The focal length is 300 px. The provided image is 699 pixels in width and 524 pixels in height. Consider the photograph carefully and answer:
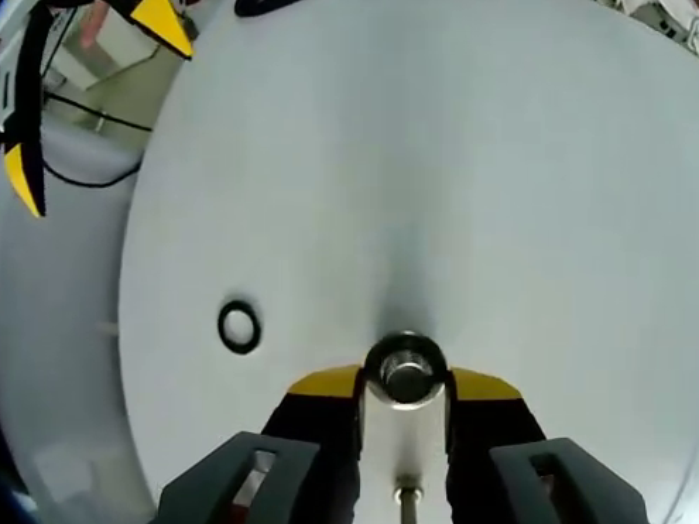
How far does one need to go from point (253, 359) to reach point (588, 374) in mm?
223

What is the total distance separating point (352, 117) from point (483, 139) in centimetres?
9.3

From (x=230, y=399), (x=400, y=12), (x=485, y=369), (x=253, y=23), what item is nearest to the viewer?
(x=485, y=369)

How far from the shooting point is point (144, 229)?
0.213m

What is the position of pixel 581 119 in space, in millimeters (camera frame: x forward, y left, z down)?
(165, -182, -113)

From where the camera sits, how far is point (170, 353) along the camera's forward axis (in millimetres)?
193

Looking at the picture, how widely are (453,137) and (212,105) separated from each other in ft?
0.673

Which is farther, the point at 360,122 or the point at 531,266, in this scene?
the point at 360,122

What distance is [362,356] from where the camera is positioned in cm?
17.1

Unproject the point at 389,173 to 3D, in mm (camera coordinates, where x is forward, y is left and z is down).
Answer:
(183, -24, -56)

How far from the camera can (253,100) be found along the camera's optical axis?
0.692 feet

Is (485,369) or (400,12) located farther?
(400,12)

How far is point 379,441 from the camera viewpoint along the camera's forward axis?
162 millimetres

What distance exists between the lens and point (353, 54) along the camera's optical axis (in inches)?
7.99

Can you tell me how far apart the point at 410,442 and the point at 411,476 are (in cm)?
2.8

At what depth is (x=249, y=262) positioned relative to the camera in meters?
0.191

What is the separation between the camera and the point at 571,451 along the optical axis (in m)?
0.043

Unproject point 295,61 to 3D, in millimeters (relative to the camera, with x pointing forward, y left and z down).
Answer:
(211, 52, -168)

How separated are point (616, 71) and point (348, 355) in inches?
14.32

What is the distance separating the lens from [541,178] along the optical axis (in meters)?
0.166

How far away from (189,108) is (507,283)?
0.298m

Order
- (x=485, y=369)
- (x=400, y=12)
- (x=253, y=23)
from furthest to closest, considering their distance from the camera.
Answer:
(x=253, y=23)
(x=400, y=12)
(x=485, y=369)

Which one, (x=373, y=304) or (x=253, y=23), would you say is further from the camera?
(x=253, y=23)
